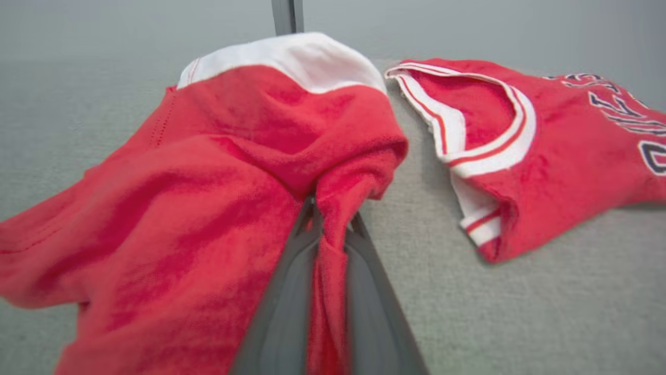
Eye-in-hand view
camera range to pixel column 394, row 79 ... 25 cm
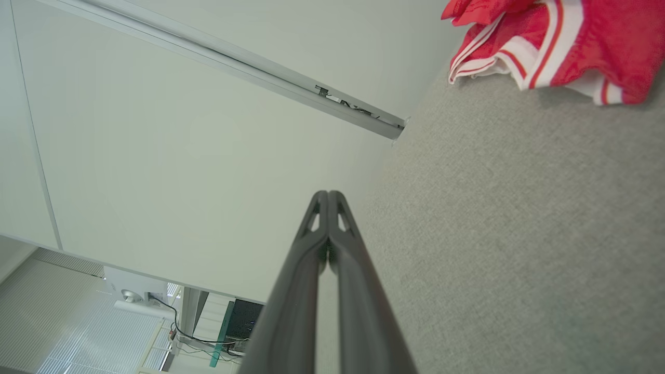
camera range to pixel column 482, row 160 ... 22 cm
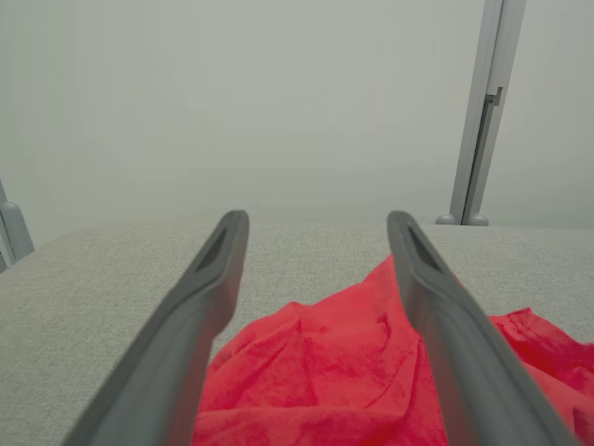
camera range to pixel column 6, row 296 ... 37 cm
